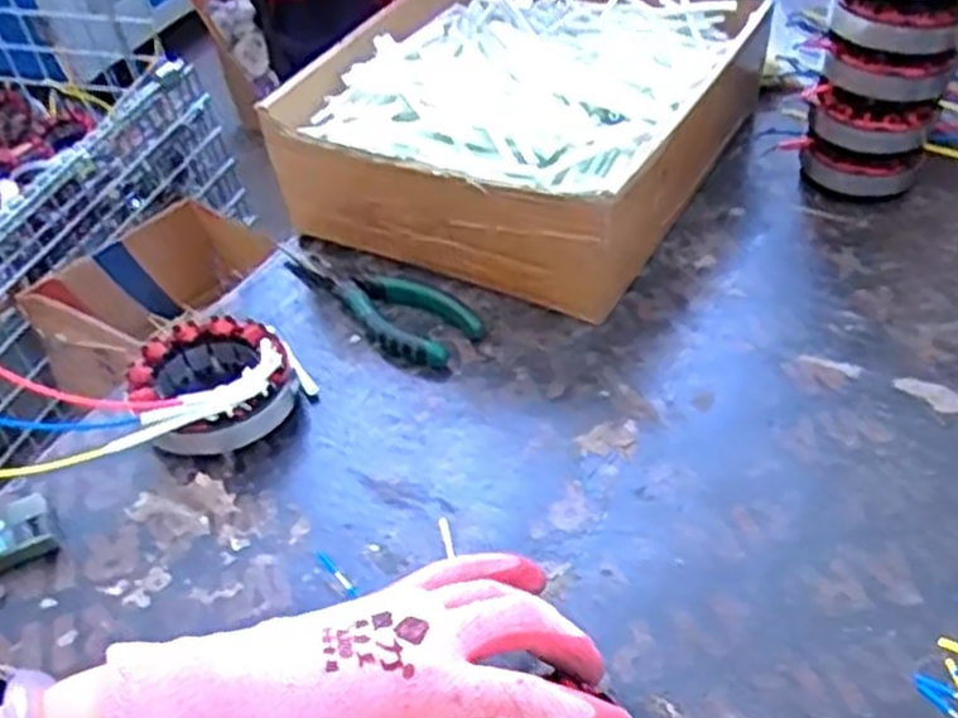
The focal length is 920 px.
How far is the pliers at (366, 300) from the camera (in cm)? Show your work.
Opposite edges: (286, 266), (485, 333)
True size across the line of sight ≈ 13.2 cm
Size in the image = √((485 − 286)² + (333 − 266)²) = 210 px
Depth = focal length × true size ÷ size in the image = 920 × 13.2 ÷ 210 = 57.8 cm
